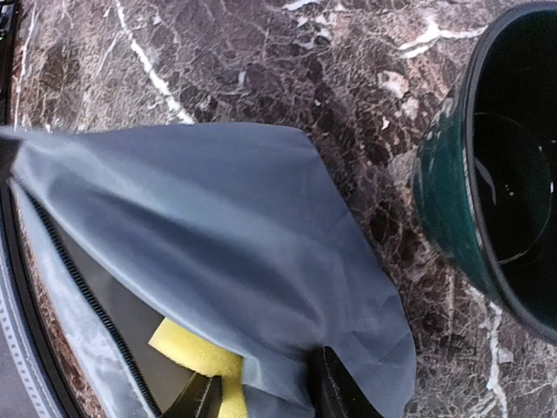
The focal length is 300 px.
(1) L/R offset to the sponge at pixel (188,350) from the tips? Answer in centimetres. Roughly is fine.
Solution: left: 2
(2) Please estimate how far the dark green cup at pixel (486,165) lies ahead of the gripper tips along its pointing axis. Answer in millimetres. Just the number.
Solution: 51
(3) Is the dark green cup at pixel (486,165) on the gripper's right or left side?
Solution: right
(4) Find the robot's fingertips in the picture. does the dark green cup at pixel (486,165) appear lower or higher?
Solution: higher
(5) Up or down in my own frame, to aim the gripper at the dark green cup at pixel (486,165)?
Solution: up
